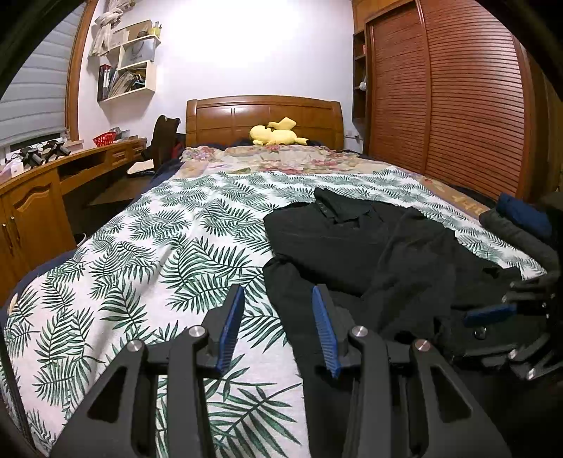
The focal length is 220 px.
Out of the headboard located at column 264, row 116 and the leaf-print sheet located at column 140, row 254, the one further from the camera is the headboard.
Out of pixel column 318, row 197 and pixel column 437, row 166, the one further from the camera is pixel column 437, row 166.
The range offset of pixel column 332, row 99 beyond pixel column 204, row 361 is 70 inches.
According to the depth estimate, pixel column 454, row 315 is 8 inches from the camera.
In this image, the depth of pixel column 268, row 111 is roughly 67 inches.
